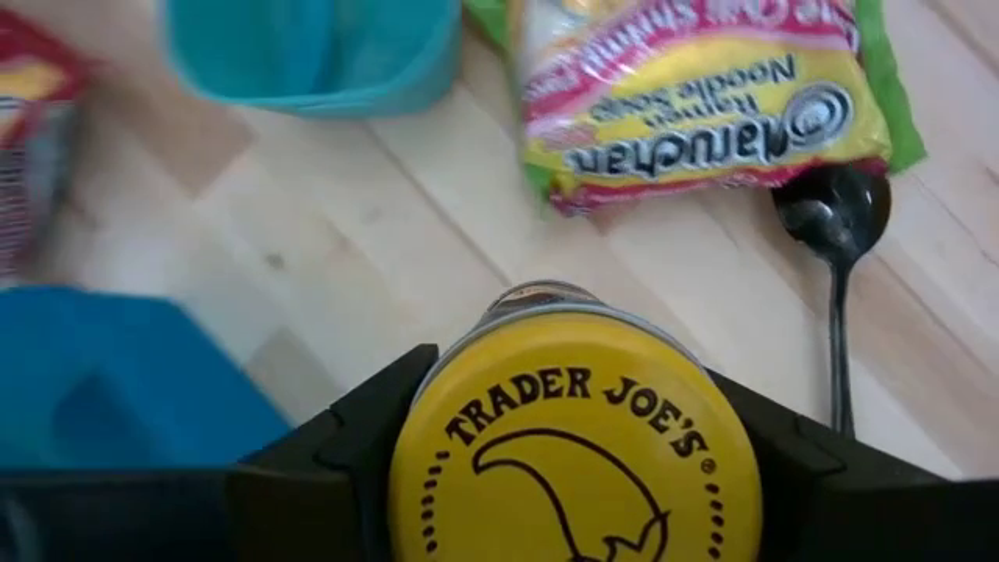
Query: Please tell me how far I should go up or down in the end effector's frame to center on the black spoon.
Result: up: 1.6 cm
Query: How far am I from the blue bin near (x=300, y=56), measured at the fingertips?
Result: 19.5 cm
Query: how far to the yellow lid from the fingertips
Result: 4.7 cm
Query: How far must I translate sideways so my jaws align with the black spoon?
Result: right: 12.1 cm
